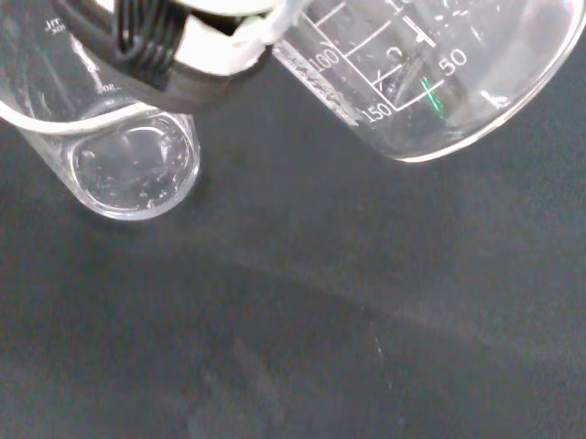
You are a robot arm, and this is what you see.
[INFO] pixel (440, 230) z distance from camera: 277 mm
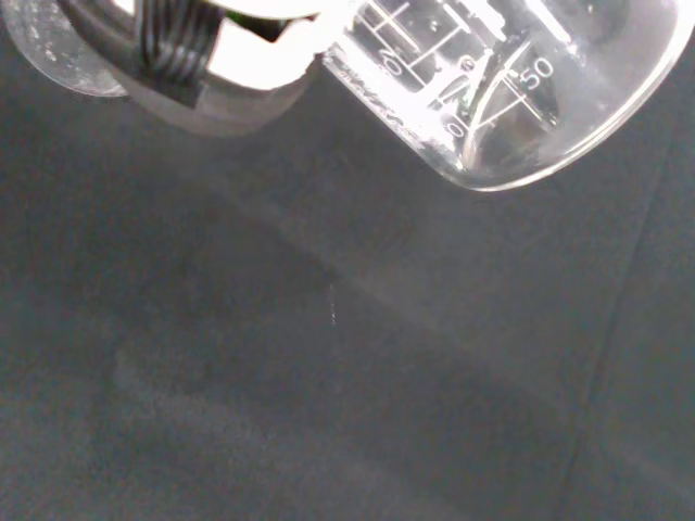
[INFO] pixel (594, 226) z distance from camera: 372 mm
